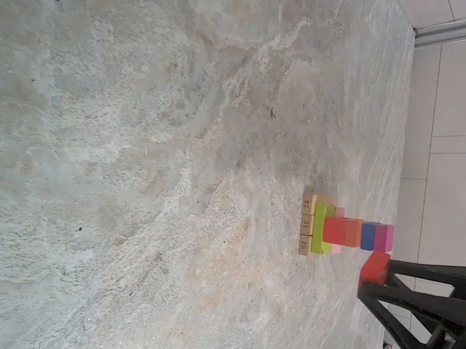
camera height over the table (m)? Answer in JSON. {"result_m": 0.216}
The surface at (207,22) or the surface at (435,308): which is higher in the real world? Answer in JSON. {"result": "surface at (435,308)"}
